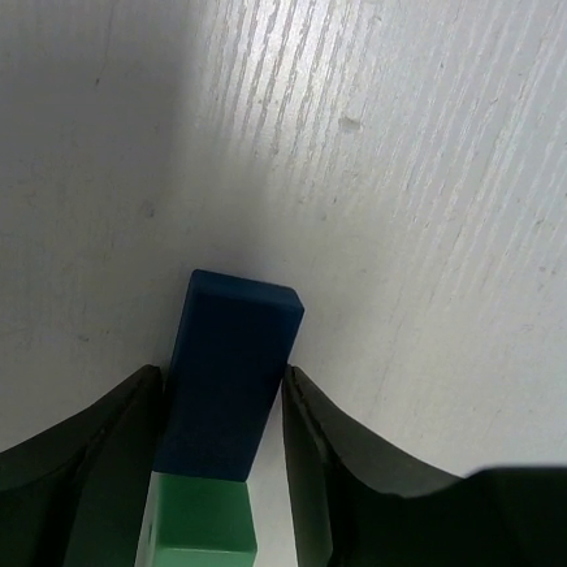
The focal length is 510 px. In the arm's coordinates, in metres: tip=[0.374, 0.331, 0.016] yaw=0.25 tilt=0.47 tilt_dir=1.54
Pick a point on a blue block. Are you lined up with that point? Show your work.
Blue block: at (239, 324)
Spot straight below the gripper: (220, 376)
Error right in the image ≈ 0.004 m
Error up in the image ≈ 0.021 m
Image right, in the arm's axes = (cos(yaw), sin(yaw)) = (cos(0.25), sin(0.25)) = (0.969, 0.247)
Image up, in the arm's axes = (-sin(yaw), cos(yaw)) = (-0.247, 0.969)
Move = error right × image right + error up × image up = 0.004 × (0.969, 0.247) + 0.021 × (-0.247, 0.969) = (-0.001, 0.021) m
Target = tip + move = (0.374, 0.331) + (-0.001, 0.021) = (0.373, 0.352) m
Distance to move = √((-0.001)² + 0.021²) = 0.021 m
Lined up (within 0.02 m)? 0.021 ≥ 0.02, so no
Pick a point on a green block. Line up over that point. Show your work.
Green block: at (203, 539)
Spot straight below the gripper: (220, 376)
Error right in the image ≈ -0.007 m
Error up in the image ≈ -0.041 m
Image right, in the arm's axes = (cos(yaw), sin(yaw)) = (cos(0.25), sin(0.25)) = (0.969, 0.247)
Image up, in the arm's axes = (-sin(yaw), cos(yaw)) = (-0.247, 0.969)
Move = error right × image right + error up × image up = -0.007 × (0.969, 0.247) + (-0.041) × (-0.247, 0.969) = (0.003, -0.041) m
Target = tip + move = (0.374, 0.331) + (0.003, -0.041) = (0.377, 0.290) m
Distance to move = √(0.003² + (-0.041)²) = 0.041 m
Lined up before the move (within 0.02 m)? 0.041 ≥ 0.02, so no
